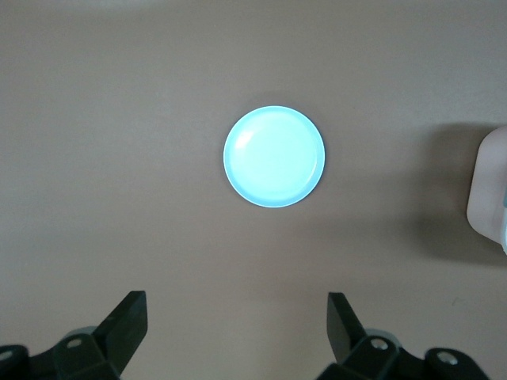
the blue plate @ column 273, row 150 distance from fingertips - 0.432 metres.
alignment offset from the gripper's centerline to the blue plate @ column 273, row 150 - 0.042 metres to the right, then 0.105 metres up.
